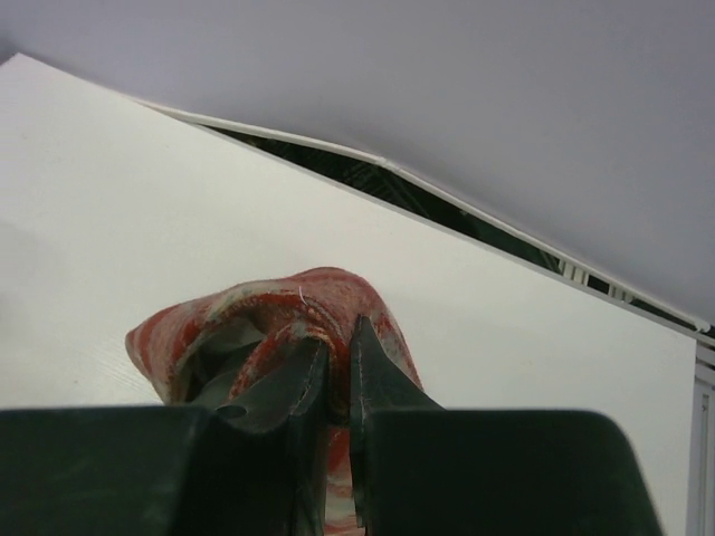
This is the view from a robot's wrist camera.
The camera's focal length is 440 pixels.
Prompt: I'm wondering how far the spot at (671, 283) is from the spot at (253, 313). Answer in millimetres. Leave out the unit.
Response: 684

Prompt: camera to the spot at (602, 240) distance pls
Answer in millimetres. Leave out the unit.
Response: 630

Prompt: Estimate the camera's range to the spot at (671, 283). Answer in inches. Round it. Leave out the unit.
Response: 25

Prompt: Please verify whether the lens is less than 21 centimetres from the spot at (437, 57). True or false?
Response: false

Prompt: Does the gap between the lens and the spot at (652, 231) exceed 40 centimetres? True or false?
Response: true

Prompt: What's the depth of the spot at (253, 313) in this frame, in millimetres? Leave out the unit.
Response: 164

